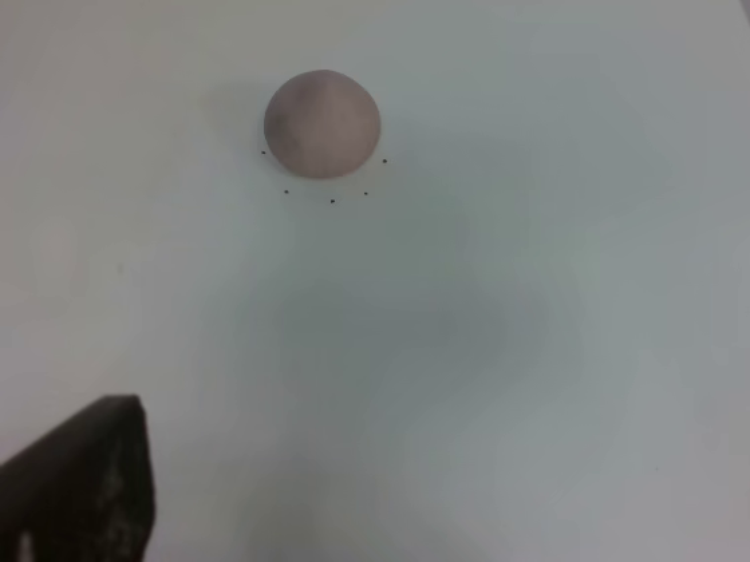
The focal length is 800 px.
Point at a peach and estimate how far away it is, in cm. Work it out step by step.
Pixel: (323, 122)
Opposite edges: (264, 122), (380, 127)
Size in the image = √((380 - 264)² + (127 - 122)²) = 116 px
Physical size ≈ 7.0 cm
Depth = focal length · physical size / size in the image = 800 · 7.0 / 116 = 48.3 cm
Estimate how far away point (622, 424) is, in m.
0.396
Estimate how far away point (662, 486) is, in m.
0.376
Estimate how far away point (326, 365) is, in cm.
41.7
